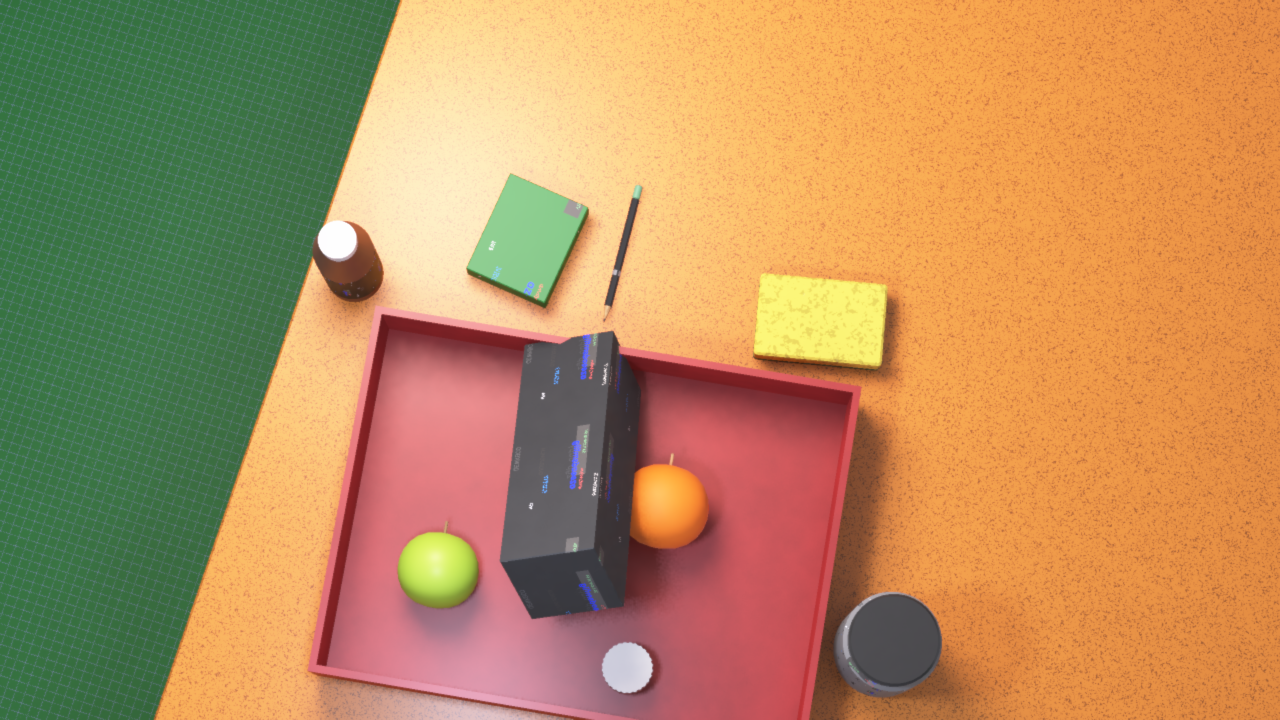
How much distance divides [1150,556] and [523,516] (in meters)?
0.539

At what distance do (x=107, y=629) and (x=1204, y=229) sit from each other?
134.9 centimetres

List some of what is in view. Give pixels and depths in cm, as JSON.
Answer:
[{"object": "sponge", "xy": [820, 322], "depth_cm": 238.4}, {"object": "pencil", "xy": [622, 250], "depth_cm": 241.6}]

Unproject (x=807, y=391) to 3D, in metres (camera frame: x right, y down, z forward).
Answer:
(0.138, 0.026, 2.362)

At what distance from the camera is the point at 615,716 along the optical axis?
2.286 metres

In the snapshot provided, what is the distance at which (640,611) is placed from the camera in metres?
2.371

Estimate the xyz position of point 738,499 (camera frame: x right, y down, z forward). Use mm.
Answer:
(82, 116, 2386)

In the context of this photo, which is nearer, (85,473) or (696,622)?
(696,622)

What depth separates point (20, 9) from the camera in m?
3.266

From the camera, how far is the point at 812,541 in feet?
7.809

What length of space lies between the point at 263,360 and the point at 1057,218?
1100mm

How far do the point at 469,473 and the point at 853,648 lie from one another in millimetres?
368

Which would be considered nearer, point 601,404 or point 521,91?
point 601,404

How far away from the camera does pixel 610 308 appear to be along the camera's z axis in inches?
94.88

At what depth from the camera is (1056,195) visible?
2.430 m

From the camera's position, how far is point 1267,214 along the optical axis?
7.965ft

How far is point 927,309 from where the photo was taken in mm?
2415

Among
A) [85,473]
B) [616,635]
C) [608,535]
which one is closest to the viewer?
[608,535]
